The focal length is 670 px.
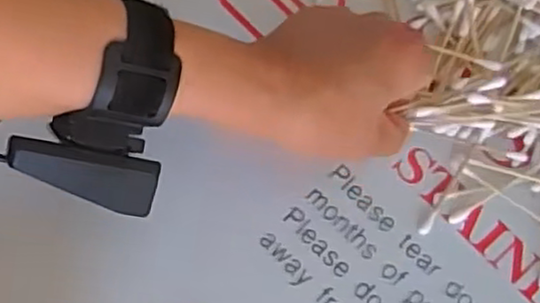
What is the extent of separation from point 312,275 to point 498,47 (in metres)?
0.18

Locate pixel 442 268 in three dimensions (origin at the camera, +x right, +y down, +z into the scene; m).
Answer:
(0.091, 0.064, 0.388)

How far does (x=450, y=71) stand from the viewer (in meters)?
0.42

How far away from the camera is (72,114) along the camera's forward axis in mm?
290

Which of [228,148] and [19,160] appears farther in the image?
[228,148]

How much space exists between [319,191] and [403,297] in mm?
72

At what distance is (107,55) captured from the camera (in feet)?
0.88

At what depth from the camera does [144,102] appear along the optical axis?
283 millimetres

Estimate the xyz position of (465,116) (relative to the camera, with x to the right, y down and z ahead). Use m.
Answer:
(0.103, -0.018, 0.396)

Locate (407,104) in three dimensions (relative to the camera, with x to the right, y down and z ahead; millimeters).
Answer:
(72, -25, 394)

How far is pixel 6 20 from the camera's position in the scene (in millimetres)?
246

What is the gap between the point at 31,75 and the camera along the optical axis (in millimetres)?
255

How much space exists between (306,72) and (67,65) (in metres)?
0.11

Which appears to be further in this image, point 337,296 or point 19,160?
point 337,296

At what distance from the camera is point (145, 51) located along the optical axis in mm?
279

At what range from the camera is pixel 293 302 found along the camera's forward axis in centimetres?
36.6

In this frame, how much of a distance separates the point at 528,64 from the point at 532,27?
2.0 centimetres

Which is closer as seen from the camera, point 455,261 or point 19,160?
point 19,160

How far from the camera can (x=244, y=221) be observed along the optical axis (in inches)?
14.68

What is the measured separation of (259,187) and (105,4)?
143 millimetres

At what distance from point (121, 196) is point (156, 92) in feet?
0.19
